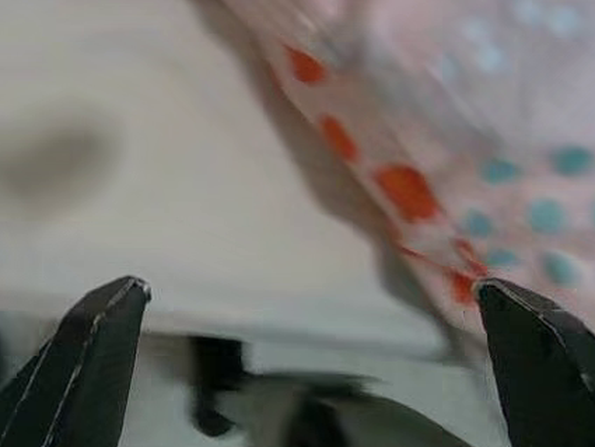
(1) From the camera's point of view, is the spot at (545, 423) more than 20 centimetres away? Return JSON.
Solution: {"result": false}
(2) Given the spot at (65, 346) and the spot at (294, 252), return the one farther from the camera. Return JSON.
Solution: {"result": "spot at (294, 252)"}
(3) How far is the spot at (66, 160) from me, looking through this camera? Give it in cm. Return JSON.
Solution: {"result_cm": 22.2}
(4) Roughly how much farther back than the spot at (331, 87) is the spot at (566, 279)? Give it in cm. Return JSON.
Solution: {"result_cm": 3.6}
